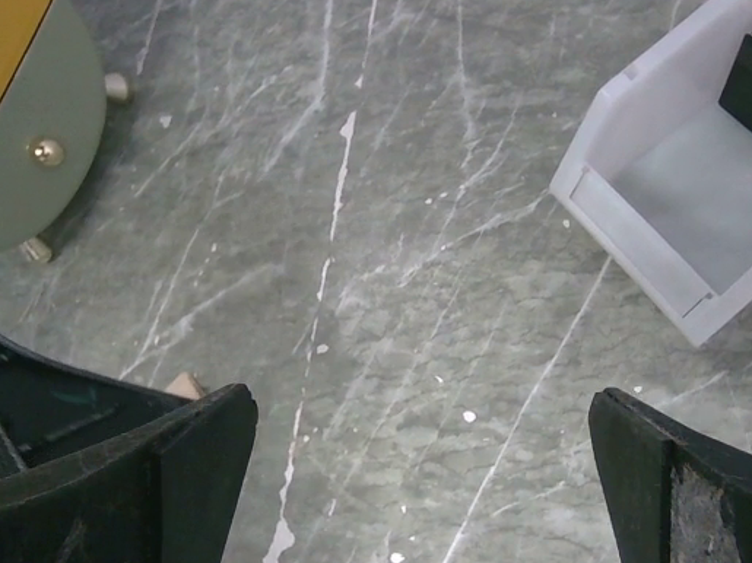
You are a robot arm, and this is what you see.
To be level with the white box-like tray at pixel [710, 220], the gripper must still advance 17.1cm.
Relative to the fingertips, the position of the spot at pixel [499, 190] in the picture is higher.
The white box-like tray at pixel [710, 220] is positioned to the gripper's right.
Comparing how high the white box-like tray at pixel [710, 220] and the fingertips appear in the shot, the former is higher.
